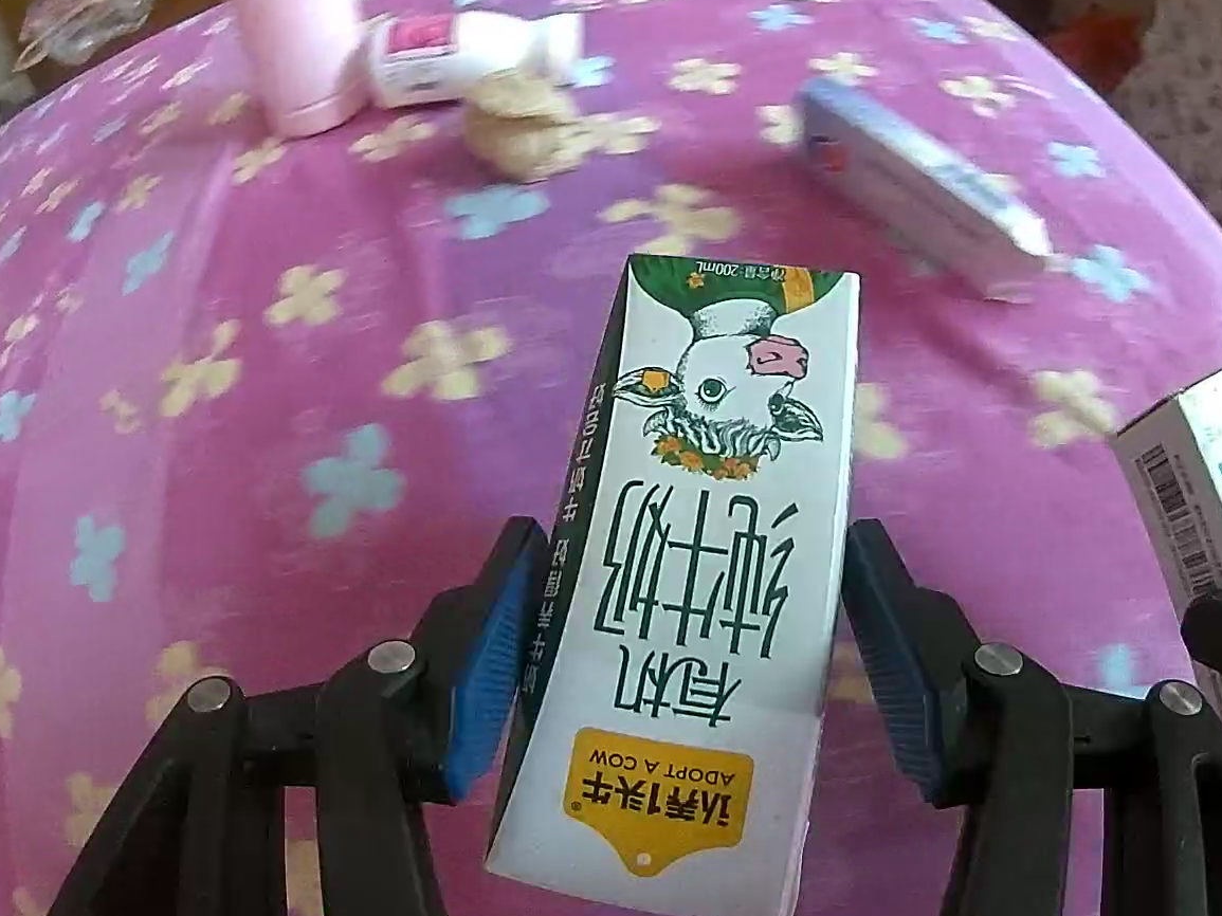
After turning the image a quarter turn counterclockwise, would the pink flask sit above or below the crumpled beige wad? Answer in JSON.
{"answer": "below"}
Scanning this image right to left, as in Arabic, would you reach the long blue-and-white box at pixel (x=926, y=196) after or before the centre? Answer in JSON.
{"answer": "before"}
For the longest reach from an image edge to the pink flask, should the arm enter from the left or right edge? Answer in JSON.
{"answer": "right"}
